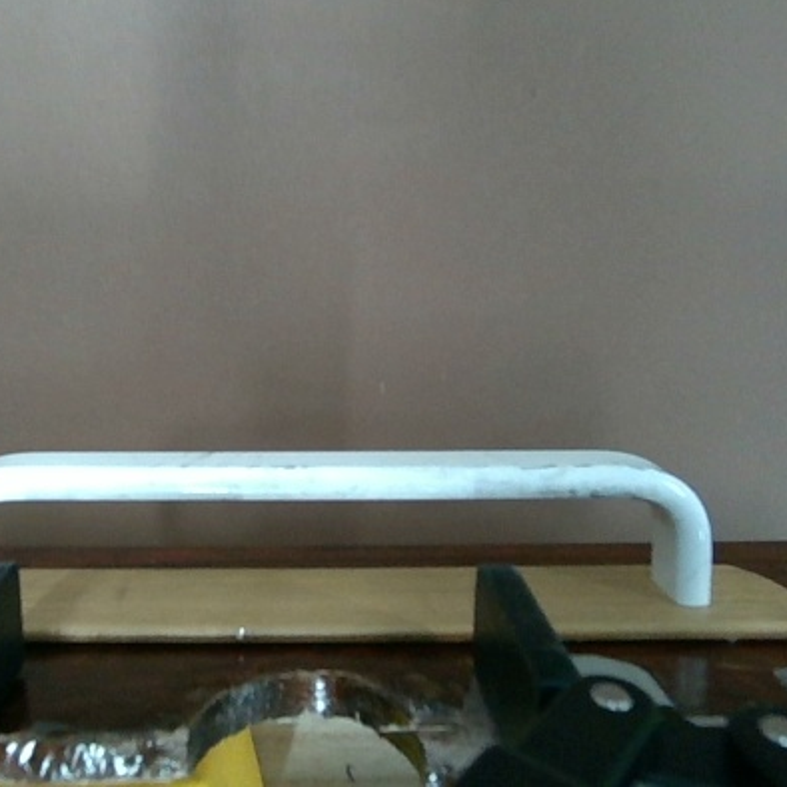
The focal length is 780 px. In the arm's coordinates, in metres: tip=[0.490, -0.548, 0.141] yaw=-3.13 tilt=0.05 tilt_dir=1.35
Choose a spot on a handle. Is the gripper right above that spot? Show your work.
Handle: at (258, 476)
Going straight down, the gripper lands at: (249, 608)
Gap right in the image ≈ 0.002 m
Gap up in the image ≈ 0.026 m
Image right, in the arm's axes = (cos(yaw), sin(yaw)) = (cos(-3.13), sin(-3.13)) = (-1.000, -0.012)
Image up, in the arm's axes = (-sin(yaw), cos(yaw)) = (0.012, -1.000)
Move = gap right × image right + gap up × image up = 0.002 × (-1.000, -0.012) + 0.026 × (0.012, -1.000) = (-0.002, -0.026) m
New position = tip + move = (0.490, -0.548) + (-0.002, -0.026) = (0.488, -0.574) m
Length of the move = √((-0.002)² + (-0.026)²) = 0.026 m
Lined up (within 0.02 m)? 0.026 ≥ 0.02, so no
